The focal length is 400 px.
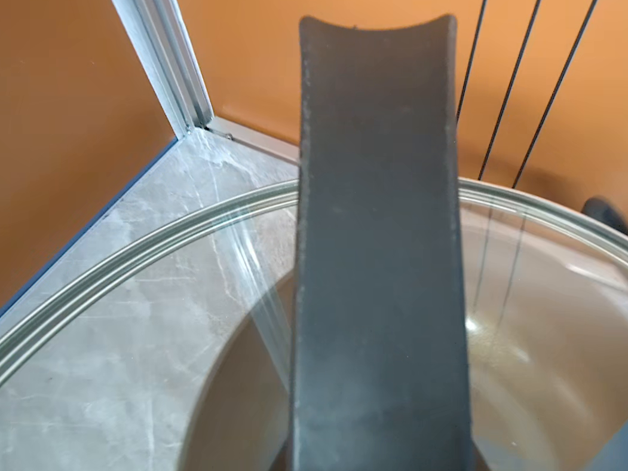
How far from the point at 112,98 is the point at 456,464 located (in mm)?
505

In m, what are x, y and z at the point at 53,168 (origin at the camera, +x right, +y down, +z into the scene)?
(-0.254, -0.064, 0.449)

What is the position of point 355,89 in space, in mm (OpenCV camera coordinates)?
(9, -30, 87)

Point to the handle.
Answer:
(378,271)

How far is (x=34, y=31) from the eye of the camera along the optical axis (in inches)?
15.35

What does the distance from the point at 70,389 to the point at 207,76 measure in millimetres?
343

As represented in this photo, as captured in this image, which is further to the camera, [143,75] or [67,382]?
[143,75]

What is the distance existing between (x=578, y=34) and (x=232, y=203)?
0.267m

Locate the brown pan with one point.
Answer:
(533, 363)

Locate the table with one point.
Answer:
[167, 202]

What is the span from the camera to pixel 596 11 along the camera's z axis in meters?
0.242

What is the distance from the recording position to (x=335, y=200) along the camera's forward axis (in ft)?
0.264

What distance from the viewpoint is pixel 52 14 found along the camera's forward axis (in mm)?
397

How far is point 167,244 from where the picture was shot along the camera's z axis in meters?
0.187

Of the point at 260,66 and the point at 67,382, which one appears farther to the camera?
the point at 260,66

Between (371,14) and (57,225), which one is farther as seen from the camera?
(57,225)

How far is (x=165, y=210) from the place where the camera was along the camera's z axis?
45.9 centimetres

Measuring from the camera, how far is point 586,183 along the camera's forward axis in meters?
0.337

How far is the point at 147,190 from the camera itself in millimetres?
476

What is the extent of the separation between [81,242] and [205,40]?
24.0cm

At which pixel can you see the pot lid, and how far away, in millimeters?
(69, 395), 366 millimeters
